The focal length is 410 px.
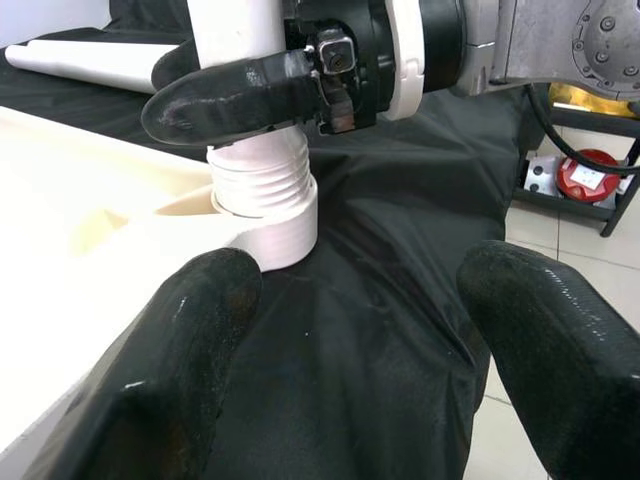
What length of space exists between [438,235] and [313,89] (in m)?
0.137

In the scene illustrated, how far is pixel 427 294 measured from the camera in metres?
0.214

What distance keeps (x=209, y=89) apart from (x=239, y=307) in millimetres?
87

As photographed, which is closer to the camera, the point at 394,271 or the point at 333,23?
the point at 333,23

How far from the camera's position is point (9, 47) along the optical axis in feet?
1.683

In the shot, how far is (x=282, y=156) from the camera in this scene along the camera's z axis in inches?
7.53

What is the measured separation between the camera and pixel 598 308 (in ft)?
0.212

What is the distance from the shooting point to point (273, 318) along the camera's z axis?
206 mm

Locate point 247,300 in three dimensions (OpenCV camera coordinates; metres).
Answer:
(-0.017, 0.013, 0.090)

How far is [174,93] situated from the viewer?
0.140m

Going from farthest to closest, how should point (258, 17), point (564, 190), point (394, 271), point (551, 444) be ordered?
point (564, 190) → point (394, 271) → point (258, 17) → point (551, 444)

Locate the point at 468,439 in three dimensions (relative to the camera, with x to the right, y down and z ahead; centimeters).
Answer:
(5.9, 8.2, 16.6)

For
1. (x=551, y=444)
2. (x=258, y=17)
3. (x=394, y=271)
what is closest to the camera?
(x=551, y=444)

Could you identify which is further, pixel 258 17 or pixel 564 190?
pixel 564 190

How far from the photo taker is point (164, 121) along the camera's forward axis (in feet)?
0.469

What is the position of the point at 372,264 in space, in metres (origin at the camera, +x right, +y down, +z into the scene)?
(0.027, 0.014, 0.231)

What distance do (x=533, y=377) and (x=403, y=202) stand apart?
0.211m

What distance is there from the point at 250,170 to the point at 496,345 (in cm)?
13.9

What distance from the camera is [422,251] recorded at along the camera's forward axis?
0.786 ft

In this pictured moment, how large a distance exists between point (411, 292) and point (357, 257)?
0.123ft

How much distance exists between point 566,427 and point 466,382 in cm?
12.6

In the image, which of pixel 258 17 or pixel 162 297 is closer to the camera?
pixel 162 297

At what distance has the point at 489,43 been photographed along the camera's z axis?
15.8 cm
